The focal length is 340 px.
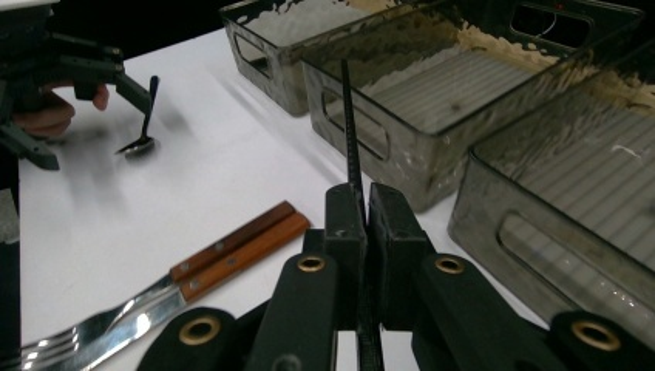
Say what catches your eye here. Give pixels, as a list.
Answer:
- chopstick [349, 122]

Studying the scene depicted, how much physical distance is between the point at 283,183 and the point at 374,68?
16.0cm

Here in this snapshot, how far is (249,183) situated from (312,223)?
0.250 feet

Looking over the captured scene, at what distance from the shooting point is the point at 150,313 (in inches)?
8.48

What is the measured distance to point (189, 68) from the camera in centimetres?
46.6

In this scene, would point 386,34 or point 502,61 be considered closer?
point 386,34

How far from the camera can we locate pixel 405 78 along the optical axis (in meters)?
0.38

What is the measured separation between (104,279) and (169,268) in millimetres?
48

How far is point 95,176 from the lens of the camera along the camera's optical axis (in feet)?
1.07

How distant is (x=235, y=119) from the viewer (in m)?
0.37

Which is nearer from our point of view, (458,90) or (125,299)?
(125,299)

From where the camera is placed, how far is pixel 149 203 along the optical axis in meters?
0.29

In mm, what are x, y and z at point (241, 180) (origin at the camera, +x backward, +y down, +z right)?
(-300, -5, -76)

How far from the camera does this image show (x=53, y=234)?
0.28 metres

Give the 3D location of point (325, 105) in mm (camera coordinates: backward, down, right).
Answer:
(-288, -68, -2)

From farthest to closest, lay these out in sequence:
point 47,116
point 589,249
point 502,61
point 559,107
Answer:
point 502,61 → point 47,116 → point 559,107 → point 589,249

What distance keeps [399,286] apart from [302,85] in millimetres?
290

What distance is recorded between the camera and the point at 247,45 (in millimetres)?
371
